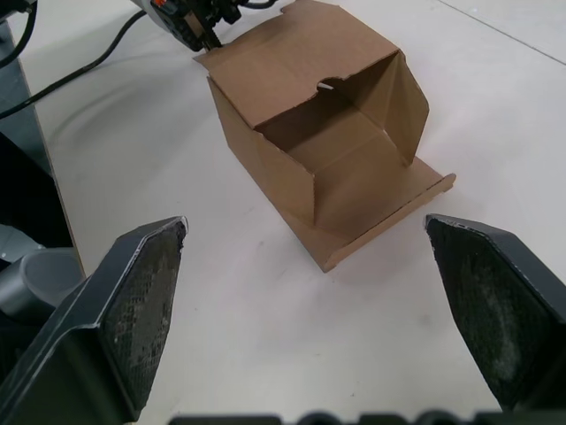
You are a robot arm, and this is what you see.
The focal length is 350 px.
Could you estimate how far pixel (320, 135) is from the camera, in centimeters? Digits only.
27.6
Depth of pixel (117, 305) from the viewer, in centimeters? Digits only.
6.1
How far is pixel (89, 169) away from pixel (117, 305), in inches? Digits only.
11.2
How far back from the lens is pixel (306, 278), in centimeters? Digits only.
22.0
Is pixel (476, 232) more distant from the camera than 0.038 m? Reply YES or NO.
YES.
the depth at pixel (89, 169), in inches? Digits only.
12.0
